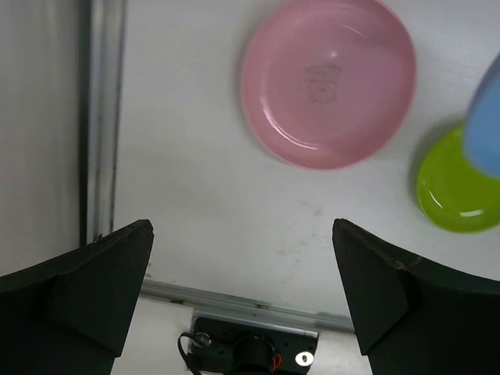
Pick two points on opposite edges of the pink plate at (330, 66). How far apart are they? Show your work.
Real size: about 20.2 cm
Opposite edges: (241, 84), (414, 84)
Size in the image = 414 - 241 = 173 px
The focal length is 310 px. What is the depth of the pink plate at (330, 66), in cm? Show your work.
Depth = focal length * real size / size in the image = 310 * 20.2 / 173 = 36.2 cm
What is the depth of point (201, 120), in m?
0.39
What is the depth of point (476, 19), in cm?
34.2
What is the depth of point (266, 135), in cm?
39.0
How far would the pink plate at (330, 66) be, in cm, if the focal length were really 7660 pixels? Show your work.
Depth = focal length * real size / size in the image = 7660 * 20.2 / 173 = 894.4 cm
